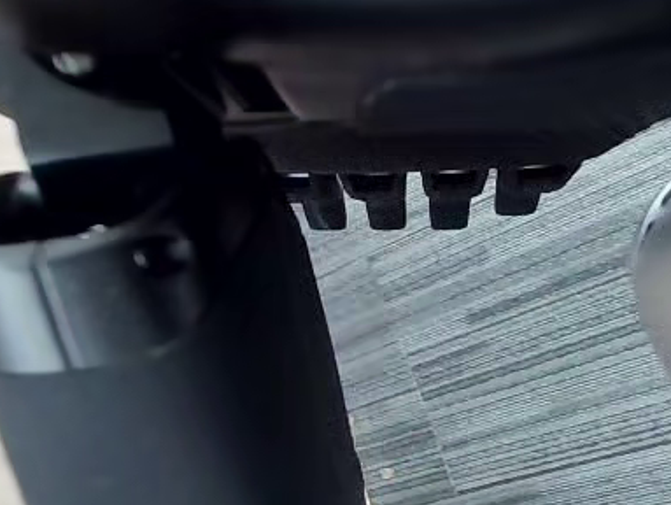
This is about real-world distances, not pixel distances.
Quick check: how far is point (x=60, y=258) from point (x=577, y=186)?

around 59.4 cm

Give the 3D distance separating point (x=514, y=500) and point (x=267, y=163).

around 62.1 cm

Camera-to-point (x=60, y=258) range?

around 4.9 cm

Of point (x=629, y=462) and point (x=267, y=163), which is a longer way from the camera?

point (x=629, y=462)

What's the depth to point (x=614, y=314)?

around 53.7 cm

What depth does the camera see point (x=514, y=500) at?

around 57.2 cm

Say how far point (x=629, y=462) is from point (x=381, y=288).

around 34.3 cm

